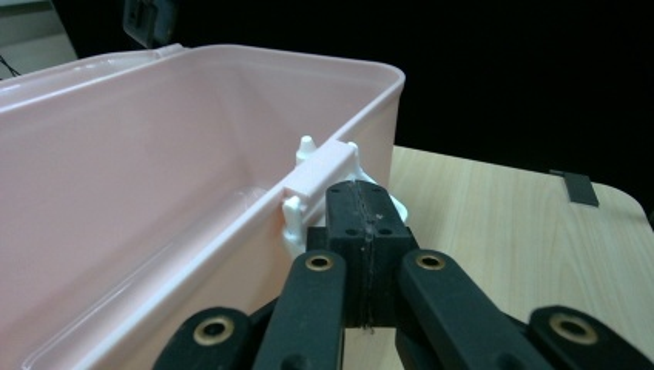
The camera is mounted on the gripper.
1. Find the distance between the white latch seen at (312, 198) and the spot at pixel (236, 170). Use metres. No need to be exact. Return JSON.
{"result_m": 0.23}
2. Roughly how far is the spot at pixel (122, 218) from the spot at pixel (381, 276) in the actual scene, in metres? No need to be exact. Return JSON.
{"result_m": 0.21}
3. Say the depth of the white latch seen at (312, 198). Use metres. No need to be exact. Return JSON.
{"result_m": 0.08}
4. Distance from camera to the spot at pixel (30, 302): does it exceed 0.26m? Return JSON.
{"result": false}
